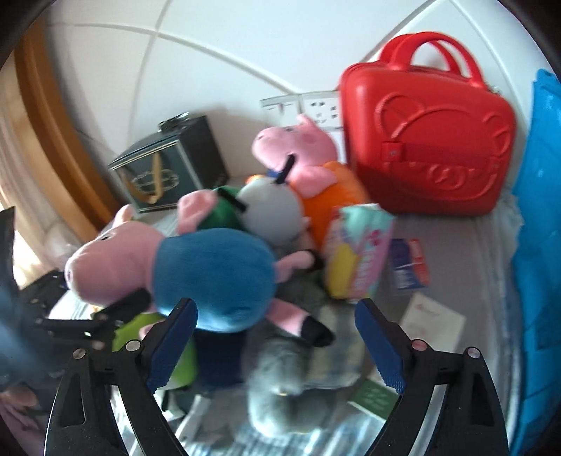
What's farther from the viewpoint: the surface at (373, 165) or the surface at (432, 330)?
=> the surface at (373, 165)
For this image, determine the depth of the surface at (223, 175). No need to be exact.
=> ~501 millimetres
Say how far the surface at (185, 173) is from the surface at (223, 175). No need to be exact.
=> ~112 millimetres
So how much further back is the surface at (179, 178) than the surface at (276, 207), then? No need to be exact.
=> ~220 millimetres
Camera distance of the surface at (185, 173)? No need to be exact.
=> ~408 millimetres
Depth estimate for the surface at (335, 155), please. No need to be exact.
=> ~265 millimetres
